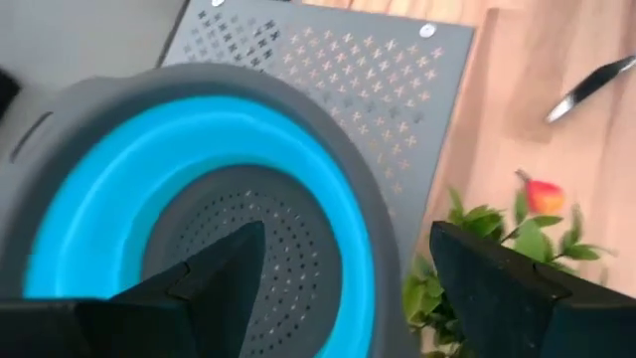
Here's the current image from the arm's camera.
[request] What about the plant @ (429, 311), within 20 centimeters of the jaw tips?
[reply] yes
[request] How far forward along the approach axis does the thin knife @ (608, 71) sit relative to the gripper's fingertips in centimeters?
[reply] 24.2 centimeters
[request] What's the planar correction from the current tool axis to the thin knife @ (608, 71) in centimeters?
[reply] 27.7 centimeters to the right, then 5.1 centimeters up
